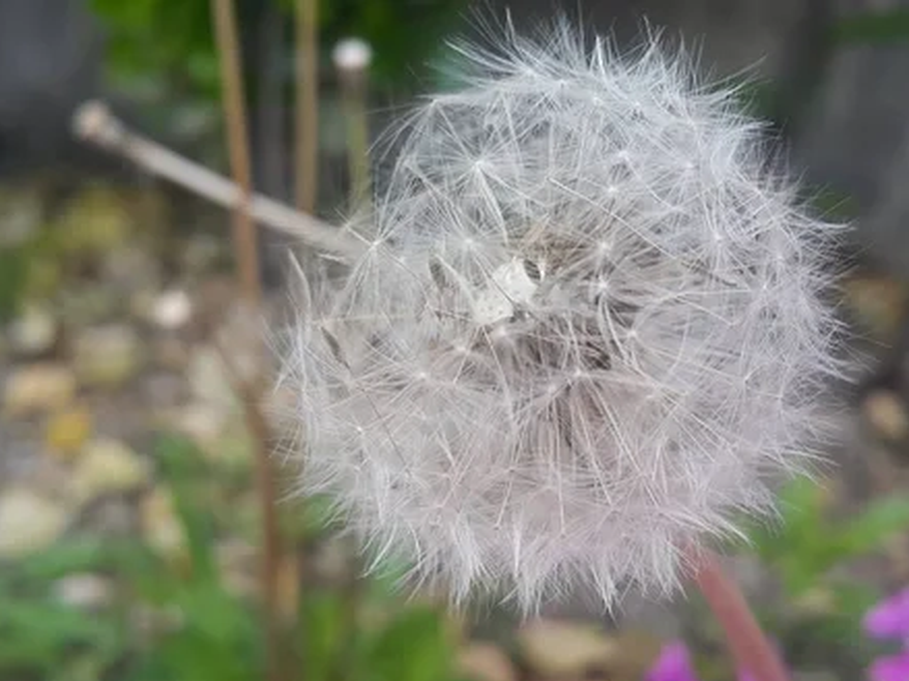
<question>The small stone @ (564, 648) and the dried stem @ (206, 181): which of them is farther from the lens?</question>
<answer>The small stone.</answer>
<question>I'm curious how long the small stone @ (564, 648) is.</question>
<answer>About 2.2 cm.</answer>
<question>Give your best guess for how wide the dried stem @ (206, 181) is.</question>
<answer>About 0.4 cm.</answer>
